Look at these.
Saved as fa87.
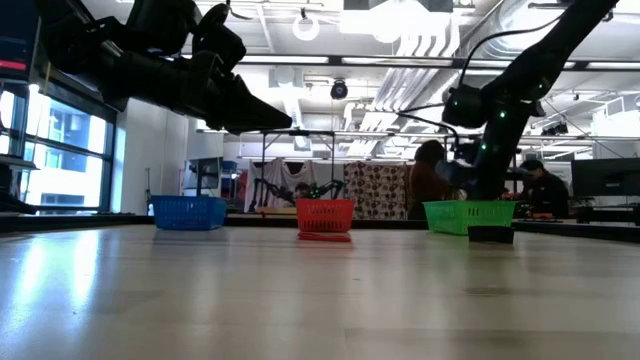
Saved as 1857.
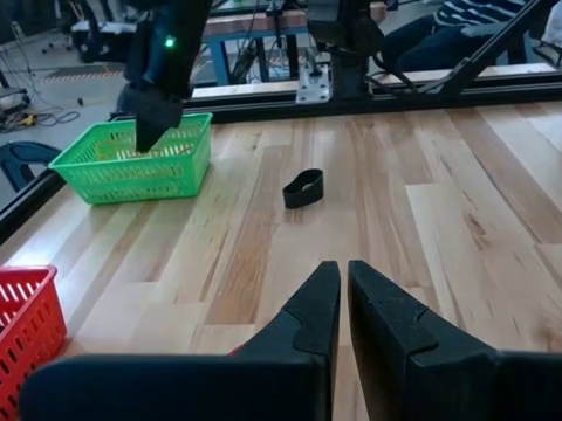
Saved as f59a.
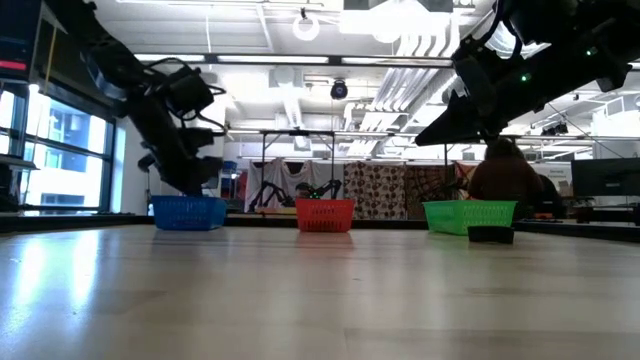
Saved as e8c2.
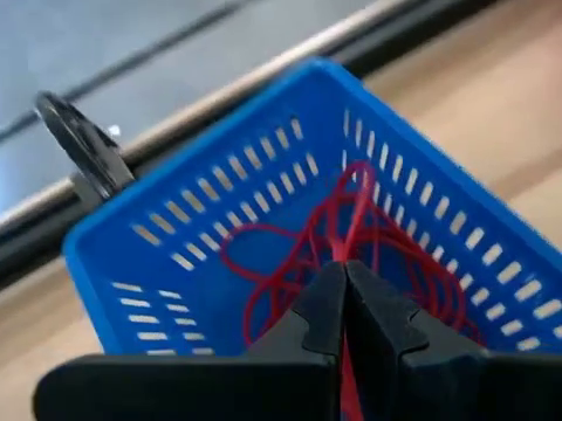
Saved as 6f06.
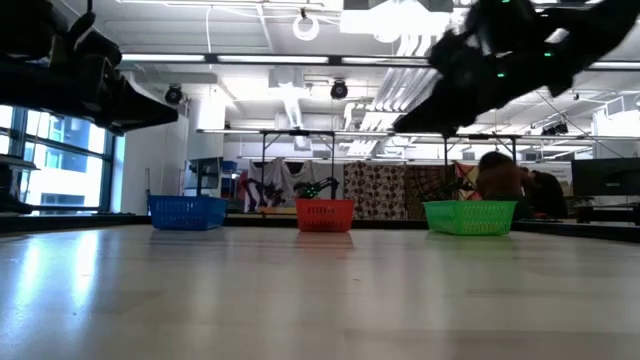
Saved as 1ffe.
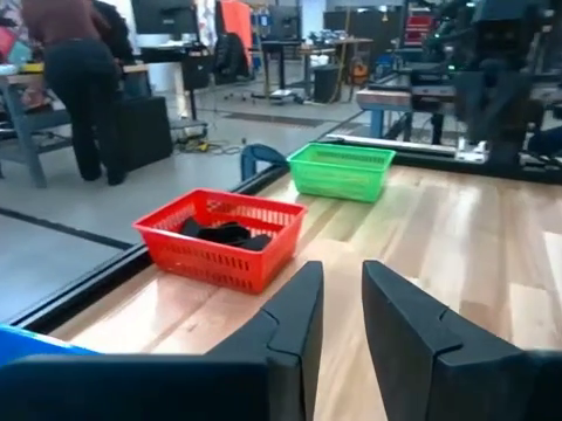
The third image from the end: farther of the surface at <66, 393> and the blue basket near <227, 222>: blue basket near <227, 222>
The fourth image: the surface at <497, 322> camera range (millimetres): 125
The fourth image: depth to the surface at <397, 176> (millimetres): 132
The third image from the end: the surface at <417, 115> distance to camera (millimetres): 184
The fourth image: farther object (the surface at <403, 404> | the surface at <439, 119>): surface at <439, 119>
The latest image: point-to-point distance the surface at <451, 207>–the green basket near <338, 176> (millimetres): 172
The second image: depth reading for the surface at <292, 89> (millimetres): 642
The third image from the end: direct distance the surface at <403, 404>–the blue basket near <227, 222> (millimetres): 114
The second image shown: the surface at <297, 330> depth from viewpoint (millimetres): 65
